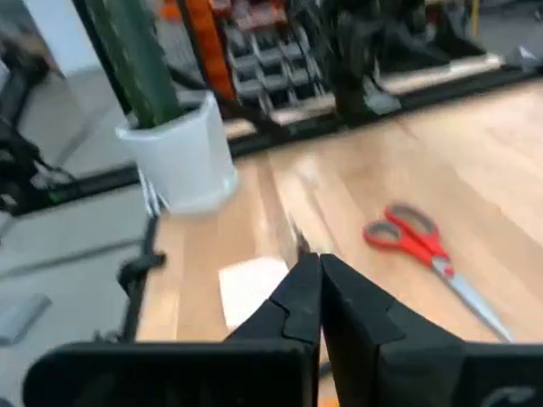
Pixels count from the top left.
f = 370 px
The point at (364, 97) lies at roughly 0.649 metres from the camera.
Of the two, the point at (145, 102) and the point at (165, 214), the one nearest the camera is the point at (145, 102).
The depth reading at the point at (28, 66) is 0.700 metres.
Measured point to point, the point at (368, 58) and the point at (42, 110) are 4.841 metres apart.
